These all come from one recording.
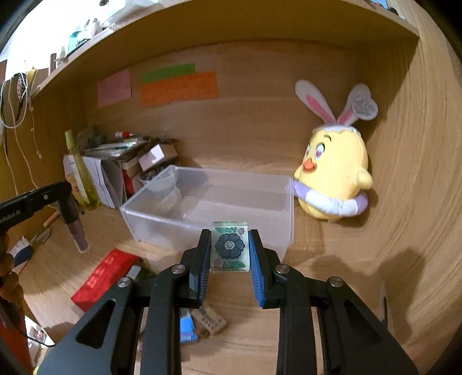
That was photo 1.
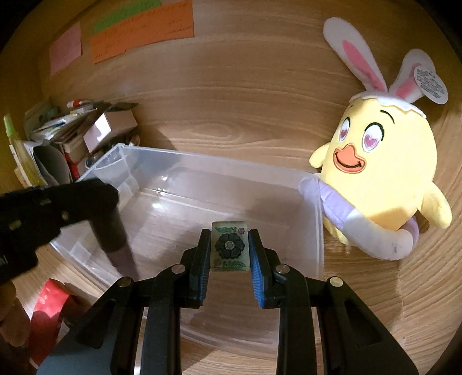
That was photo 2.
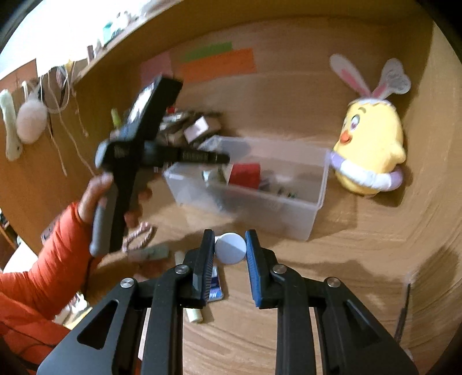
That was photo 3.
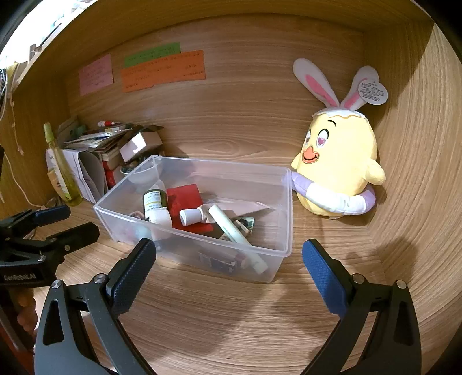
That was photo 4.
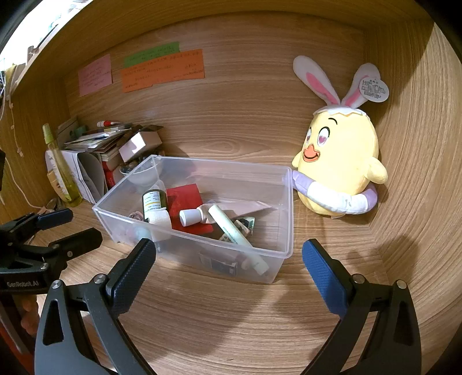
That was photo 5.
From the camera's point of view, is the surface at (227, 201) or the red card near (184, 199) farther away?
the surface at (227, 201)
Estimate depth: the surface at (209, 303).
approx. 17.6 cm
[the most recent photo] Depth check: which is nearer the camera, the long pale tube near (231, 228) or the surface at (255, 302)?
the surface at (255, 302)
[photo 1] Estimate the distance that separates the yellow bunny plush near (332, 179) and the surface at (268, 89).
approx. 22.7 cm
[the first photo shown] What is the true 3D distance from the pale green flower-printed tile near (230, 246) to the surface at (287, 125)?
approx. 33.4 cm
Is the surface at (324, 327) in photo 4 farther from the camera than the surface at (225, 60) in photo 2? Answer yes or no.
no
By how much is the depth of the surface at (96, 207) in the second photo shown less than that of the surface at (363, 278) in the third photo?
7.5 cm
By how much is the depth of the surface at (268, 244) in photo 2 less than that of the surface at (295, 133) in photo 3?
20.2 cm
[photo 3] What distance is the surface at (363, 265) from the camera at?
approx. 17.4 cm
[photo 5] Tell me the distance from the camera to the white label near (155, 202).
approx. 24.6 cm
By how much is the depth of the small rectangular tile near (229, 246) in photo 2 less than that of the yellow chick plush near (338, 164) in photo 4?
9.2 cm
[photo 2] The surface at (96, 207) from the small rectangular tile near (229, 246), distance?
approx. 8.8 cm
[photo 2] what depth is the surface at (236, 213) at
approx. 22.3 cm
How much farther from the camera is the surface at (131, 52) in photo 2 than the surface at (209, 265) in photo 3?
9.8 cm
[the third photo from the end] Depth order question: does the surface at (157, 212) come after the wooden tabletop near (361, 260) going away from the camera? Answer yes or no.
yes
